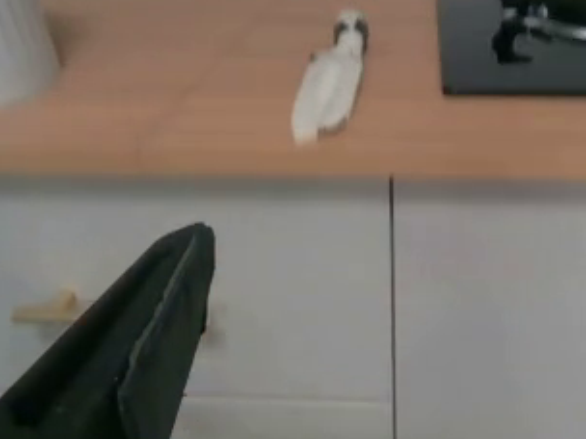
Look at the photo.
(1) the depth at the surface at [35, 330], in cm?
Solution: 54 centimetres
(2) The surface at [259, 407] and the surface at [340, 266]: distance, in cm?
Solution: 18 centimetres
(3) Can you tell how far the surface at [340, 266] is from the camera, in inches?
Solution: 17 inches
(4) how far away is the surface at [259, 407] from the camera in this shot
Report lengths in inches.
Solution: 22 inches
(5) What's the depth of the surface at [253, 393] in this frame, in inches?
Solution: 21 inches
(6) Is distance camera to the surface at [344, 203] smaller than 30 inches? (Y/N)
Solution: Y
